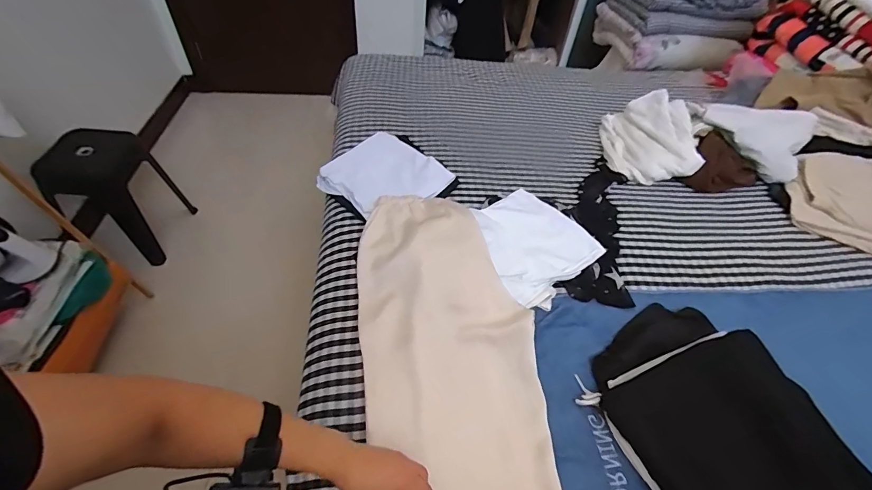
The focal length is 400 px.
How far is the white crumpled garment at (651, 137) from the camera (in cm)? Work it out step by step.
Opposite edges: (603, 154), (693, 126)
Actual span: about 27.7 cm
Span in pixels = sqrt((693 - 603)^2 + (154 - 126)^2) = 94 px
Depth = focal length * actual span / span in pixels = 400 * 27.7 / 94 = 117.9 cm
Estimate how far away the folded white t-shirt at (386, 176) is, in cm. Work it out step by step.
Opposite edges: (317, 186), (455, 177)
Actual span: about 34.5 cm
Span in pixels = sqrt((455 - 317)^2 + (186 - 177)^2) = 138 px
Depth = focal length * actual span / span in pixels = 400 * 34.5 / 138 = 100.0 cm
